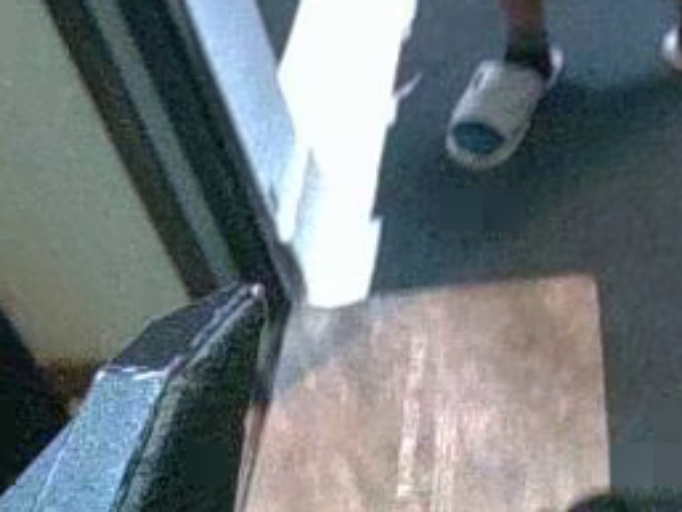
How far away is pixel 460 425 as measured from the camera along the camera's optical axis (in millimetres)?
1131

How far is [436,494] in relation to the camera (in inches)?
42.47

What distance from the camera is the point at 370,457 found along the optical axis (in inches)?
44.63

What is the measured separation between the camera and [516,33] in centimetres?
145.3

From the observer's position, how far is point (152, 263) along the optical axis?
1139 millimetres

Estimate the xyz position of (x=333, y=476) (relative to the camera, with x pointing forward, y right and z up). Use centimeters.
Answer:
(112.9, -0.6, -22.4)

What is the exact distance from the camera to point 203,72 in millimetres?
1128

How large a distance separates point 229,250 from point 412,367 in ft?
0.808

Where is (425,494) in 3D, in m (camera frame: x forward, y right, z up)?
(1.083, 0.085, -0.235)

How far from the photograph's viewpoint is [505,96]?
1440 millimetres

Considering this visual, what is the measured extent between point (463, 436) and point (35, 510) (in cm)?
106.1

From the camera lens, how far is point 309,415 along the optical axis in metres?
1.194

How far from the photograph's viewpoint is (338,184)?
148.5cm

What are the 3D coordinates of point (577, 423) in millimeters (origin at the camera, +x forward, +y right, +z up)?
(1093, 240, -169)

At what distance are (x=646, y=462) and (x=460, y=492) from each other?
0.182m
